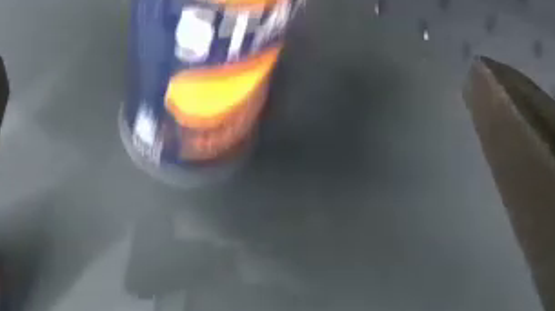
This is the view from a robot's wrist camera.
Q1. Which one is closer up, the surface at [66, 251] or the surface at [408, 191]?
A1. That would be the surface at [66, 251].

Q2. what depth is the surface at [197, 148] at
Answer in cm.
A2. I'd say 25 centimeters.

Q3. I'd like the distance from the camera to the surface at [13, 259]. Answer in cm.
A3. It's about 25 centimeters away.

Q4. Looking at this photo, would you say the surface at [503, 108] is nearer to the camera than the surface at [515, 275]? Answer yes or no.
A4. yes

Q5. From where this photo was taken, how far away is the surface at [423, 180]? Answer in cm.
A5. Roughly 31 centimeters from the viewpoint.

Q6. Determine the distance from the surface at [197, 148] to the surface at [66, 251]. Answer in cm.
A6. About 8 centimeters.

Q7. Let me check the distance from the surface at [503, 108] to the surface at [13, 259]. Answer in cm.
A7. About 22 centimeters.

